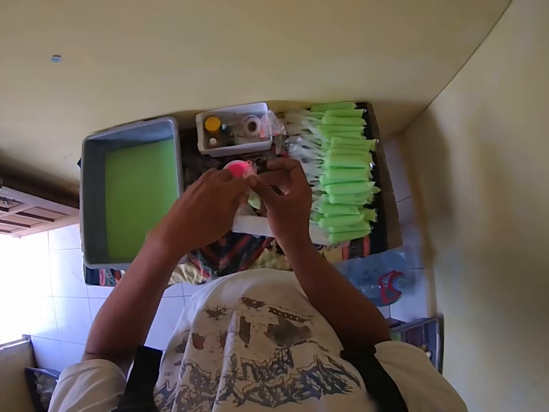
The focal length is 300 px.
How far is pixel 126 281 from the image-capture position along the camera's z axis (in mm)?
340

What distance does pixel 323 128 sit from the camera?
790 mm

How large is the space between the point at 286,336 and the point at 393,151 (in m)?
1.110

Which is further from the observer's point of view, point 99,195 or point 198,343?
point 99,195

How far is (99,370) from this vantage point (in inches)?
10.92

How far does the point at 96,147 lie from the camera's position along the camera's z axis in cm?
73.7

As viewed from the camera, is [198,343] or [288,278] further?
[288,278]

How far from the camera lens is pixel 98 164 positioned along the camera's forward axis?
2.506 ft

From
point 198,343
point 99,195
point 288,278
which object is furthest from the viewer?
point 99,195

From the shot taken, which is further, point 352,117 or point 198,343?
point 352,117

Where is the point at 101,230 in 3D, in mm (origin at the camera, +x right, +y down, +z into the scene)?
(-506, 82, 763)

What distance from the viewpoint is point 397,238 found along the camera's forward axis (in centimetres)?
82.3

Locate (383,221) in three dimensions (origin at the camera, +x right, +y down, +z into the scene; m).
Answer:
(0.323, 0.049, 0.827)

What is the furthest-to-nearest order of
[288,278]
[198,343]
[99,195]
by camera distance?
[99,195] → [288,278] → [198,343]

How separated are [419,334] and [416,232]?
45.1 centimetres

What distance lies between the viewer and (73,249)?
4.577 ft

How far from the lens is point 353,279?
124.6 centimetres

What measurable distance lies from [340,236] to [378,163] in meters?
0.252

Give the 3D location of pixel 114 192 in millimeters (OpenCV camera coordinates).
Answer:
(-485, -36, 807)

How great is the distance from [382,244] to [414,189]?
1.580 feet

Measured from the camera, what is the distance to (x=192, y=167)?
2.782 feet

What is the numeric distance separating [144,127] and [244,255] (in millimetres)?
453

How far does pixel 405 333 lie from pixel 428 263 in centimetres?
31.5
